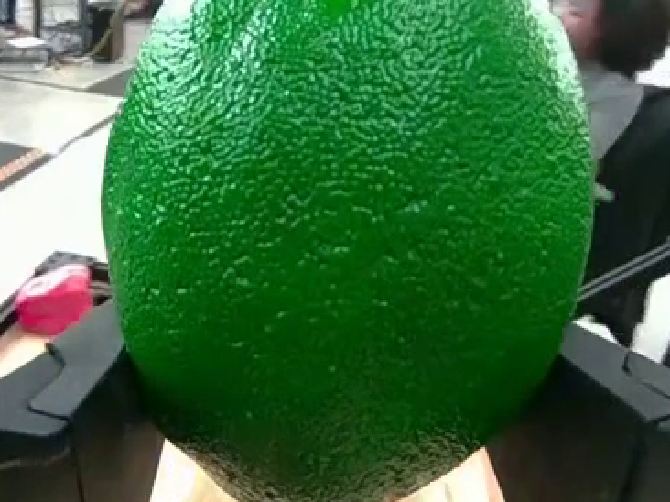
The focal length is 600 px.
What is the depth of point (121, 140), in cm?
7.6
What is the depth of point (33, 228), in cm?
265.1
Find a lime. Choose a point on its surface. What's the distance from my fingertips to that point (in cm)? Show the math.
Where the fingertips would meet: pixel (328, 304), depth ≈ 11.0 cm
Lime: pixel (352, 187), depth ≈ 6.3 cm
Forward = object depth − fingertip depth = 6.3 − 11.0 = -4.7 cm
Right of the fingertips ≈ -0.2 cm
Down from the fingertips ≈ -2.0 cm
Total distance = √(forward² + right² + down²) = √((-4.7)² + (-0.2)² + (-2.0)²) = 5.1 cm
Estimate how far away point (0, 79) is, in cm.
480.8
